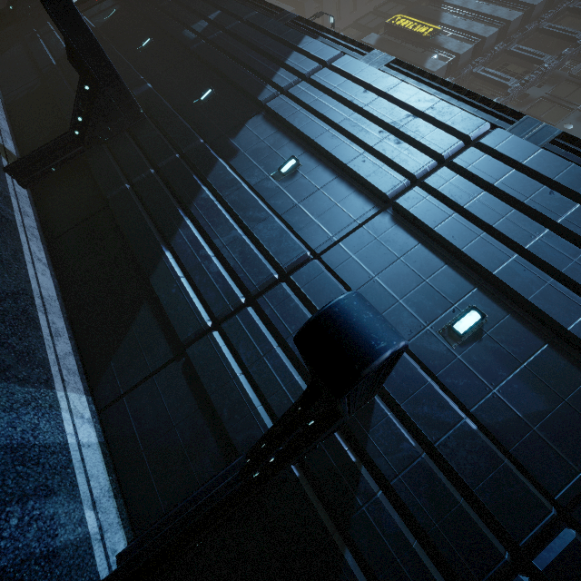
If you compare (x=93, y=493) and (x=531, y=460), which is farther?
(x=93, y=493)

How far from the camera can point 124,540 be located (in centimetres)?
498

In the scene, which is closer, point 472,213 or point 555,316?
point 555,316

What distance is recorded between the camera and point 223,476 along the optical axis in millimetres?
4871

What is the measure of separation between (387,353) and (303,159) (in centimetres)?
787

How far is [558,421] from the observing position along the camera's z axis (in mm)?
4777

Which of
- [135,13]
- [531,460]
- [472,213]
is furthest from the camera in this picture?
[135,13]

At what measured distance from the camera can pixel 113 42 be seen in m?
15.0

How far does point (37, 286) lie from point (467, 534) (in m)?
10.2

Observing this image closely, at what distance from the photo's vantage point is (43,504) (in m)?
4.21

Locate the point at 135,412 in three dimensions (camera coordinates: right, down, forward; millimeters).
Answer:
(-3274, 2583, 6145)

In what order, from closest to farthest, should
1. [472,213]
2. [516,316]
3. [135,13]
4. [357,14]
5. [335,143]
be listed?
1. [516,316]
2. [472,213]
3. [335,143]
4. [135,13]
5. [357,14]

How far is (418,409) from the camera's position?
503 centimetres

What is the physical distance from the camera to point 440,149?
7.53m

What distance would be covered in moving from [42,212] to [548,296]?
14150 millimetres

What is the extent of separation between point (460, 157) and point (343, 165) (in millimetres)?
2898

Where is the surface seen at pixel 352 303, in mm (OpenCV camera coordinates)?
(485, 103, 2268)

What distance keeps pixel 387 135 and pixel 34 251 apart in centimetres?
1046

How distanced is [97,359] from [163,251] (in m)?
3.03

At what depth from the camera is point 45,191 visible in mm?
10281

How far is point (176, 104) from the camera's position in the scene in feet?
36.8

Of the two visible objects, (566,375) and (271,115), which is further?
(271,115)

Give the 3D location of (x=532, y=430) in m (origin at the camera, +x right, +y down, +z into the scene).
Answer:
(3.99, 2.31, 4.79)
